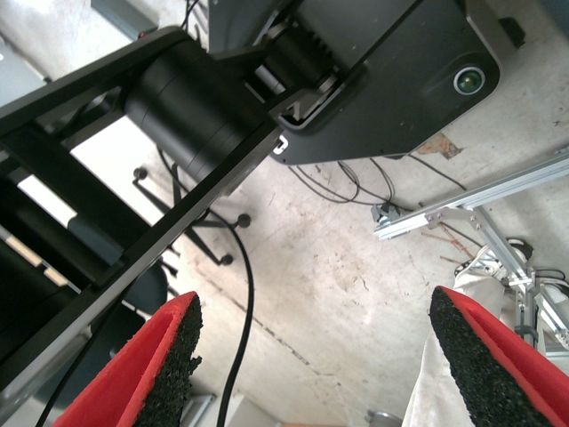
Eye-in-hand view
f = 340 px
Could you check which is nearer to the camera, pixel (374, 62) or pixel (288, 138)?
Pixel (374, 62)
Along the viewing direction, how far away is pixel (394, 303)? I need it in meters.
1.653 meters
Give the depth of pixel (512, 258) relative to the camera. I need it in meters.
1.037 meters
